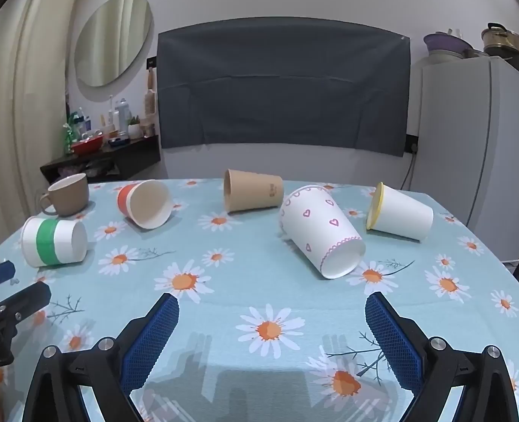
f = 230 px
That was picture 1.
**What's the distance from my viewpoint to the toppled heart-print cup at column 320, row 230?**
8.6 inches

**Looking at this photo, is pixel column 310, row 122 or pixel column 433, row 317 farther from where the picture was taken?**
pixel column 310, row 122

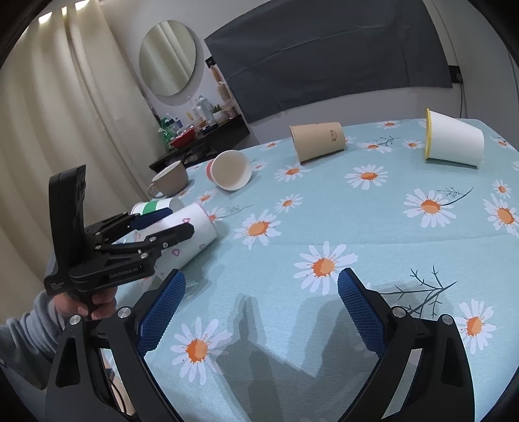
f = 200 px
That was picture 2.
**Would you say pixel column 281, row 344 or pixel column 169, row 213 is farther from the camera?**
pixel column 169, row 213

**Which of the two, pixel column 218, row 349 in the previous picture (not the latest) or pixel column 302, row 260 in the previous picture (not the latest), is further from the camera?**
pixel column 302, row 260 in the previous picture (not the latest)

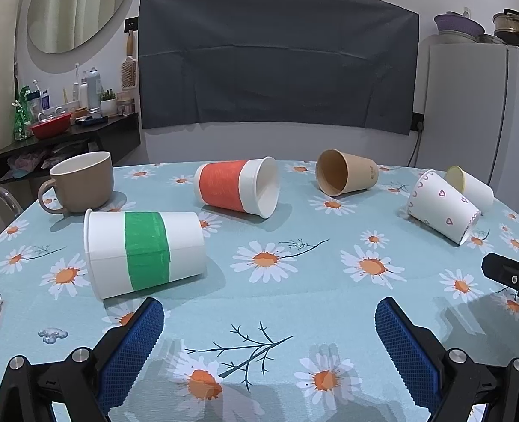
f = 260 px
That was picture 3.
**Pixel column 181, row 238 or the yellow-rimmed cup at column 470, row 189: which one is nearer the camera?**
pixel column 181, row 238

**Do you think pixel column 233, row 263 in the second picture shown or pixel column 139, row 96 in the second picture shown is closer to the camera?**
pixel column 233, row 263 in the second picture shown

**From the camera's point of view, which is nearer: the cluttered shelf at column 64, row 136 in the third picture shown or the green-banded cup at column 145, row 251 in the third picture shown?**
the green-banded cup

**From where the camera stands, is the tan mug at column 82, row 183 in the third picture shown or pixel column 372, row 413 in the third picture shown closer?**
pixel column 372, row 413 in the third picture shown

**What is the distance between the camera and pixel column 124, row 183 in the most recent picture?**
16.4 inches

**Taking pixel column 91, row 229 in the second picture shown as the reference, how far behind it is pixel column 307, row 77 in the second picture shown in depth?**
22.8 inches

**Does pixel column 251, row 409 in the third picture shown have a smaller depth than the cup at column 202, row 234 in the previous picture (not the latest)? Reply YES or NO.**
YES

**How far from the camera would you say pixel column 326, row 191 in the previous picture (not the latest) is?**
9.6 inches

